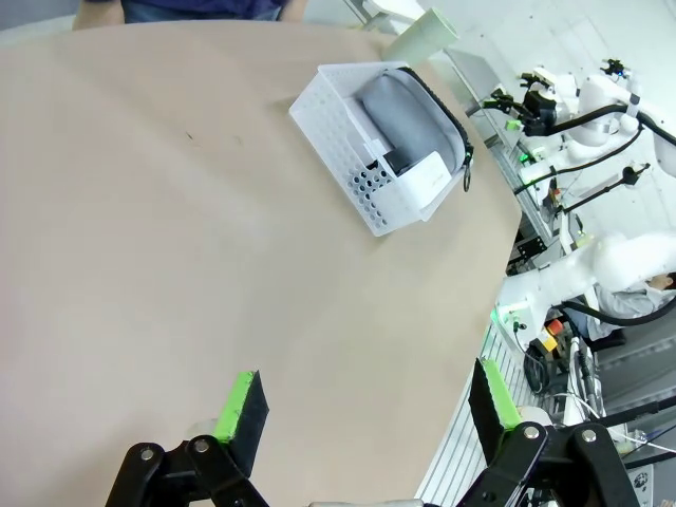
Need depth of point column 599, row 228 from the camera. [inches]
116.6 in.
How far is point column 390, row 81 to point column 206, row 459? [inches]
22.4 in.
what's the gap in depth from point column 54, row 321 to point column 538, row 60
[inches]
97.0 in.
How far is point column 599, row 228 located from point column 54, row 321? [inches]
148.4 in.
Of the two, point column 50, row 279 and point column 206, row 459, which is closest to the camera?
Point column 206, row 459.
Straight-line distance, point column 538, row 60 to point column 118, row 426? [inches]
142.6 in.
the depth at point column 390, row 81? [inches]
20.9 in.
i need the depth for point column 118, row 426
[inches]
8.1 in.
